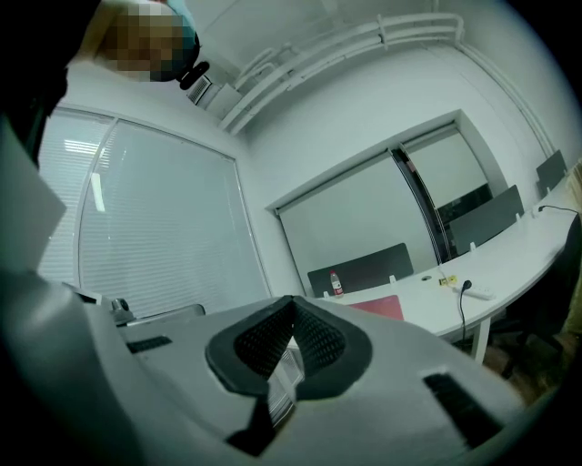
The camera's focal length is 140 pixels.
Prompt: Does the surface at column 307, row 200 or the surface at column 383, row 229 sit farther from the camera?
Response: The farther one is the surface at column 307, row 200.

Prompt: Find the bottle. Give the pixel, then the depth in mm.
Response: column 336, row 284, 1022 millimetres

